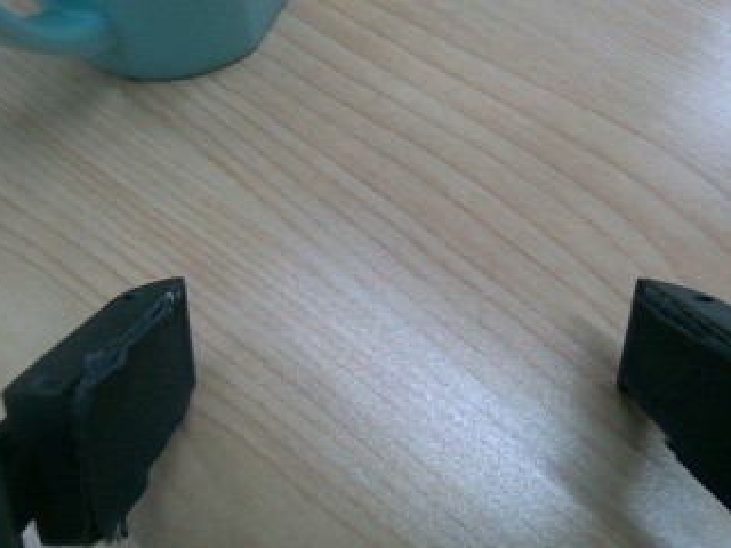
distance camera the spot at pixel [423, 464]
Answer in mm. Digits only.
92
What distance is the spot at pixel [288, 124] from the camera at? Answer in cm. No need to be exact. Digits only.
13
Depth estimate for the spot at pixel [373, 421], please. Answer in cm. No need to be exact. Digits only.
10
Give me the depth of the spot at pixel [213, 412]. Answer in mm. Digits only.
97
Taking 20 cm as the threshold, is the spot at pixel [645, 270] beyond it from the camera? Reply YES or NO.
NO
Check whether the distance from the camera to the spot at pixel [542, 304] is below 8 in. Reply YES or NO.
YES
